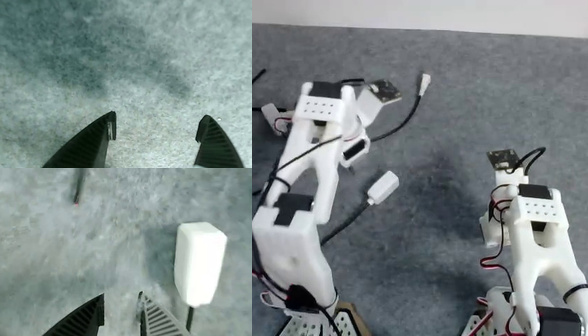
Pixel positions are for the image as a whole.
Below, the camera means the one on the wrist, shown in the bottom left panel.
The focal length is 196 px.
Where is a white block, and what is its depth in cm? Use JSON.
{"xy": [200, 263], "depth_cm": 11.8}
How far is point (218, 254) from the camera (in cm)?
11.6
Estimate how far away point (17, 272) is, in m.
0.148
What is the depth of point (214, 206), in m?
0.128
